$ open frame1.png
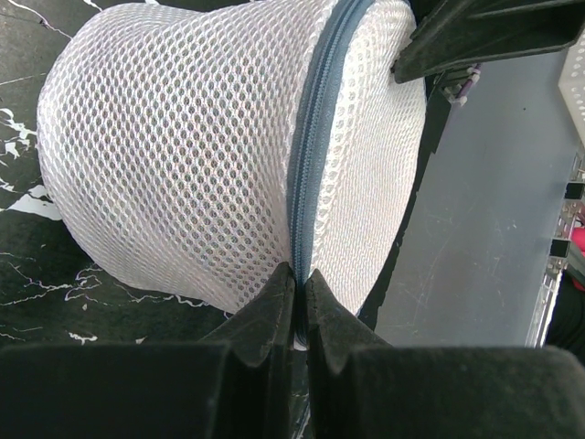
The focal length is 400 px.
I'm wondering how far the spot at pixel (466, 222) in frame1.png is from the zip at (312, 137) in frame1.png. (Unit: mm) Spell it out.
Four hundred thirty-two millimetres
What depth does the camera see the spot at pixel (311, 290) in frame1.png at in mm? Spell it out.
One hundred twelve millimetres
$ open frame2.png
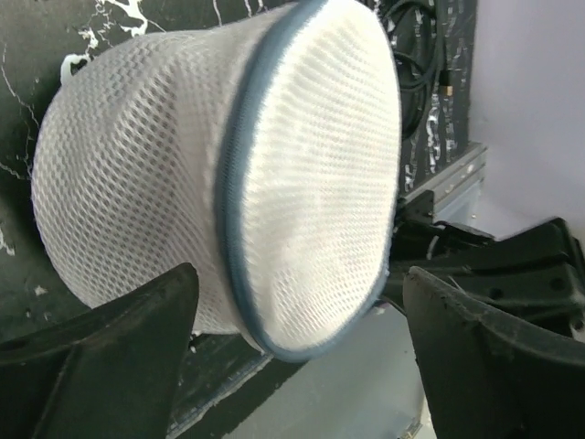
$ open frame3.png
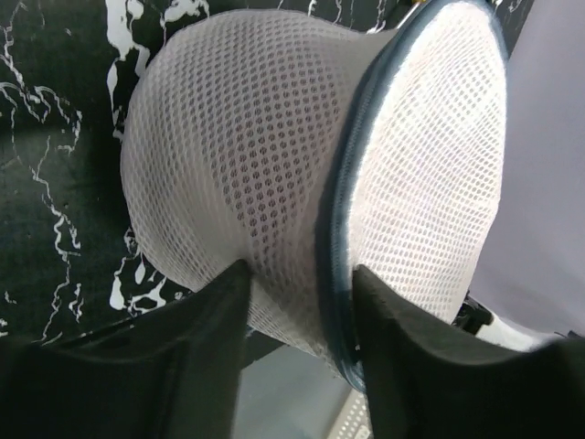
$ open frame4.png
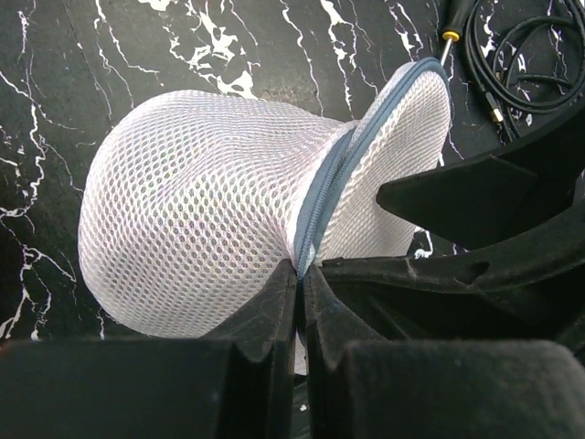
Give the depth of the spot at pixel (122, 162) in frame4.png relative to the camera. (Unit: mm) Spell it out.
One hundred eighty-seven millimetres
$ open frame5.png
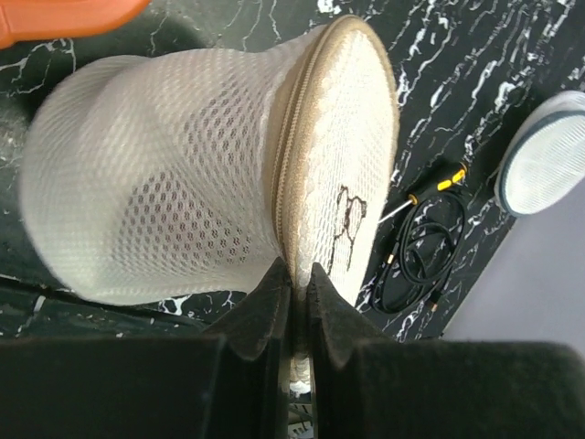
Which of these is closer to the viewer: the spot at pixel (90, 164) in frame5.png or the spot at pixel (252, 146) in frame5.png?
The spot at pixel (252, 146) in frame5.png
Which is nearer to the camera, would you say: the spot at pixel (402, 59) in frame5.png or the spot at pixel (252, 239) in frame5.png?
The spot at pixel (252, 239) in frame5.png
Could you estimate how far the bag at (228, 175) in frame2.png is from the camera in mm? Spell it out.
One hundred twenty-eight millimetres
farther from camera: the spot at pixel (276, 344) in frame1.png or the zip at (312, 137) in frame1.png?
The zip at (312, 137) in frame1.png
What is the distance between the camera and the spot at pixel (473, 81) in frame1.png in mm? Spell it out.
Four hundred sixty-two millimetres
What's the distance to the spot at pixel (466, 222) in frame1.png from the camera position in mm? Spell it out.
Four hundred ninety millimetres
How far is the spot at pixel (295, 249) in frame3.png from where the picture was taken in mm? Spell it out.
One hundred twenty-nine millimetres
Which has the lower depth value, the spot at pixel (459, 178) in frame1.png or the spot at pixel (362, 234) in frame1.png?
The spot at pixel (362, 234) in frame1.png
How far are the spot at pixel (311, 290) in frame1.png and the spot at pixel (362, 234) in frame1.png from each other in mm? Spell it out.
Eighty-six millimetres
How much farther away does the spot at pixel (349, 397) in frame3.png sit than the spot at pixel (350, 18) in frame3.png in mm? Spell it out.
Four hundred fifty-seven millimetres
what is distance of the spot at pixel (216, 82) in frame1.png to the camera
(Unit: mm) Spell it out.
One hundred thirty-seven millimetres
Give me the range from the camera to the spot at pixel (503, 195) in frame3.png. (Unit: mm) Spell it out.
Six hundred twenty-five millimetres
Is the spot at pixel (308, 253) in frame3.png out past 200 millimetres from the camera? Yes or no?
No
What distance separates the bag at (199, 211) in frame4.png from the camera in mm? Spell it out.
One hundred sixty millimetres
